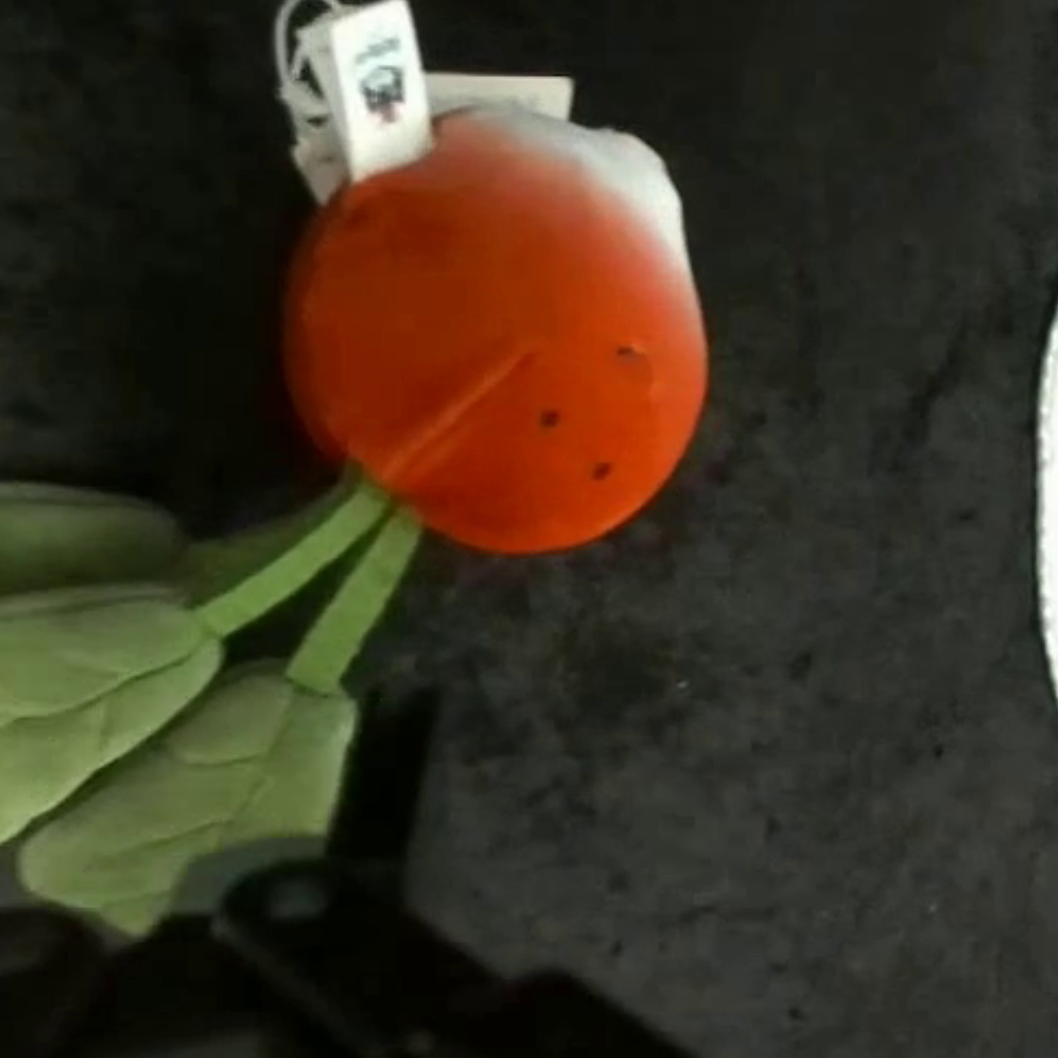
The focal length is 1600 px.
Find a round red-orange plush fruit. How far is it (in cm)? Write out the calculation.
Pixel: (489, 334)
Edges: (496, 110), (496, 550)
Span in pixels = 550 − 110 = 440 px
True span ≈ 7.6 cm
Depth = focal length × true span / span in pixels = 1600 × 7.6 / 440 = 27.6 cm
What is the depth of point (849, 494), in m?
0.367
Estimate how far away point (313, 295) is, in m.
0.272
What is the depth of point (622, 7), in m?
0.320
